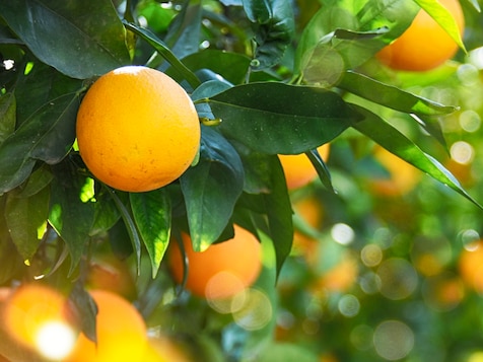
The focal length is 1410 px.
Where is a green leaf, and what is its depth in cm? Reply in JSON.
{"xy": [281, 117], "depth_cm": 86.5}
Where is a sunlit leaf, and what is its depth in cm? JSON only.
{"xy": [407, 150], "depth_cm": 87.0}
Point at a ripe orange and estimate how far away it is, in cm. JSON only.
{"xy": [137, 129], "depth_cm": 80.3}
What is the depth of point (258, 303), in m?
1.42
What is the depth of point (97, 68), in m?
0.82
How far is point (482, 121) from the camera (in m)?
2.03
